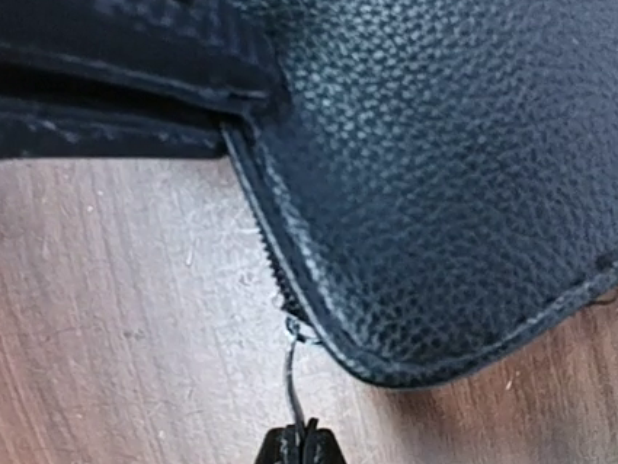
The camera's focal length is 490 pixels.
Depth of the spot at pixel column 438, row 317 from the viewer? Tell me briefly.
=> Estimated at 0.068m.
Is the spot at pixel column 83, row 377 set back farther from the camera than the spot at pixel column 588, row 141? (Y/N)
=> Y
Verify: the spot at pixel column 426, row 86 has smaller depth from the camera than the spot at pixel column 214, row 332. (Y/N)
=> Y
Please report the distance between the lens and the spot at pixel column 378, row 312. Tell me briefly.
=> 0.070m or so.
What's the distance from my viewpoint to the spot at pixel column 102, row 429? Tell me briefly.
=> Roughly 0.149m.
